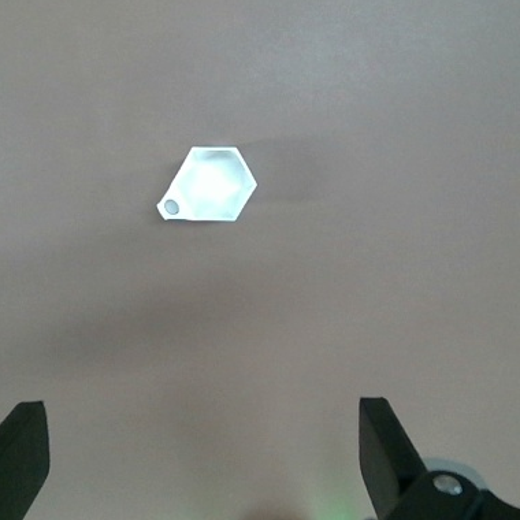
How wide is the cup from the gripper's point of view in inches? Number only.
4.2
